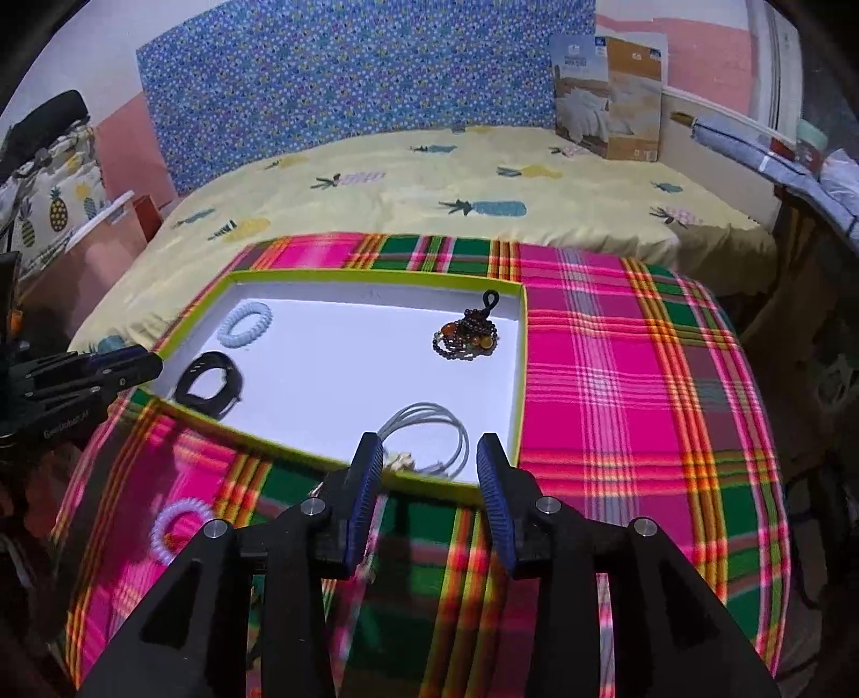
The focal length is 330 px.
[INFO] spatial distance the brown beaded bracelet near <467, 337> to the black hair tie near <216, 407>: 18.2cm
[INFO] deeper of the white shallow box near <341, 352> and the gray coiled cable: the white shallow box
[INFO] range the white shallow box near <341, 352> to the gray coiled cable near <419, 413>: 7.9cm
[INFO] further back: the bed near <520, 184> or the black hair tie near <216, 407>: the bed
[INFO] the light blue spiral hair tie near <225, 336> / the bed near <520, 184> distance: 69.0cm
